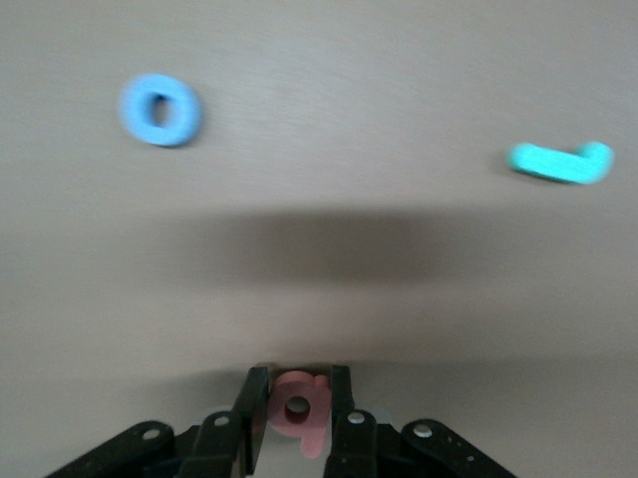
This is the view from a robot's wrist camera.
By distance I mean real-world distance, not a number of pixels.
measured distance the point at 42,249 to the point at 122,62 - 0.080 m
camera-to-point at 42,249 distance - 0.153 m
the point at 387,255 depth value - 0.151 m
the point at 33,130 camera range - 0.145 m
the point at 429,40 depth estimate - 0.139 m
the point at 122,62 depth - 0.141 m
